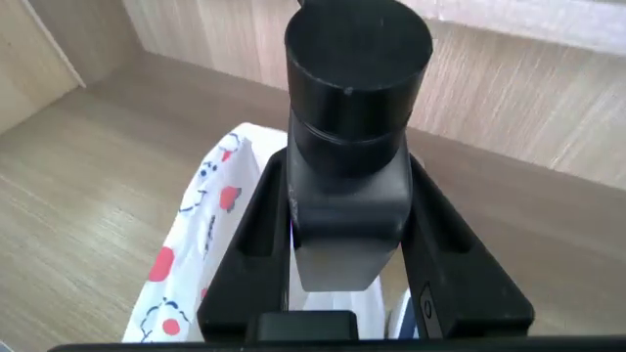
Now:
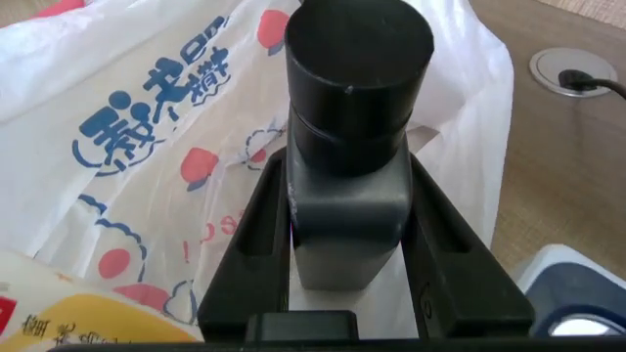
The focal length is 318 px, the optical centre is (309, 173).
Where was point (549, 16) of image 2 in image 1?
hidden
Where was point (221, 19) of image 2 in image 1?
[214, 214]
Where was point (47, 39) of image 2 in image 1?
[174, 285]
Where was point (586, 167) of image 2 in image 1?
hidden
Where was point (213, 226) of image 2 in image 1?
hidden
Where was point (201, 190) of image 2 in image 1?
hidden
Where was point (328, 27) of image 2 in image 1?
on the gripper
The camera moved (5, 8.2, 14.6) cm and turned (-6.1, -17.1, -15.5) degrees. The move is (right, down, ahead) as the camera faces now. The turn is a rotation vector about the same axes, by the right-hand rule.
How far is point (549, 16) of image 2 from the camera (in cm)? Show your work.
Match in image 1: hidden, so can't triangulate
Depth by eye ~ 29.1 cm
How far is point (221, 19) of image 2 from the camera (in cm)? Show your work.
Match in image 1: (214, 214)
Lens distortion: small
Corrected for the turn = (214, 214) rotated by (6.1, 17.1, 15.5) degrees = (308, 166)
Shift in y = 166 - 19 = 147 px
Pixels from centre = 166 - 173 = -7 px
Depth = (focal length * move down - pixels from centre * move ahead) / shift = (318 * 8.2 - (-7) * 14.6) / 147 = (2607.6 - (-102.2)) / 147 = 2709.8 / 147 = 18.4 cm
